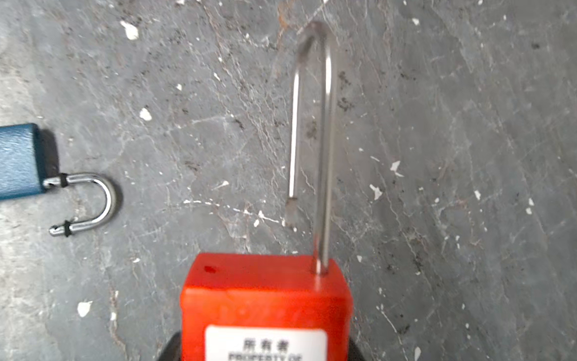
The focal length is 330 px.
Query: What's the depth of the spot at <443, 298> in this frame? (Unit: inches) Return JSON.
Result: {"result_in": 10.5}
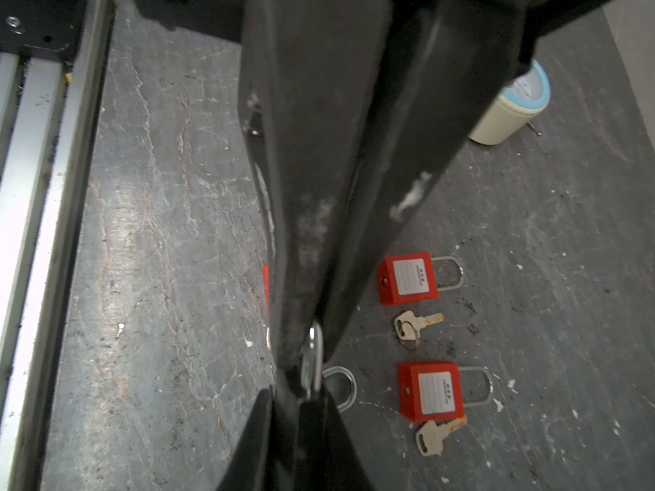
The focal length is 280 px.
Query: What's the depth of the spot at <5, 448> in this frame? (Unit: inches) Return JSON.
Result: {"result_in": 5.8}
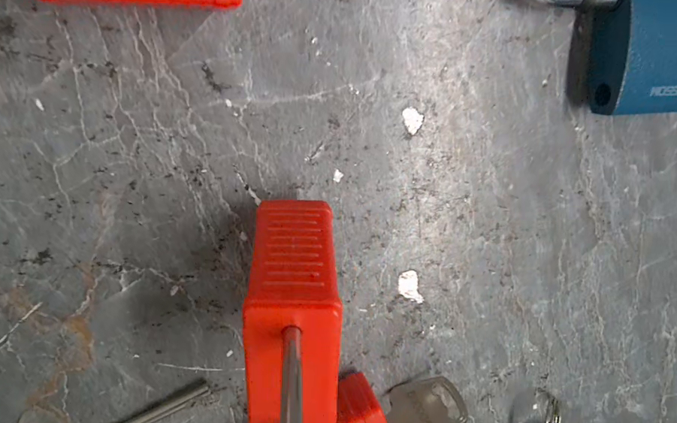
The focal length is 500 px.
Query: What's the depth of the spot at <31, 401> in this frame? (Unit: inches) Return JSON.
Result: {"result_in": 5.6}
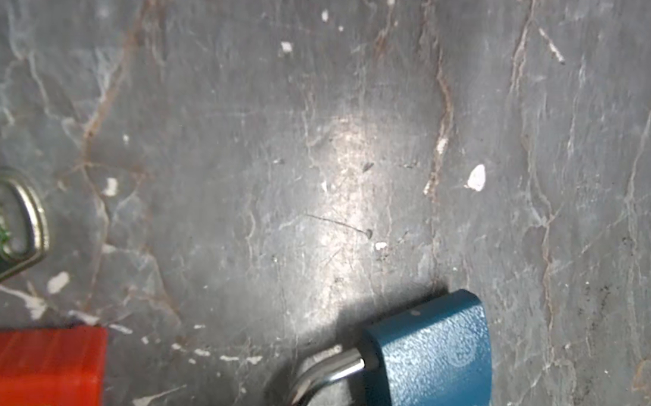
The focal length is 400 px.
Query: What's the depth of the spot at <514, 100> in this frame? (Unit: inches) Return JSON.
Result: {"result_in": 4.9}
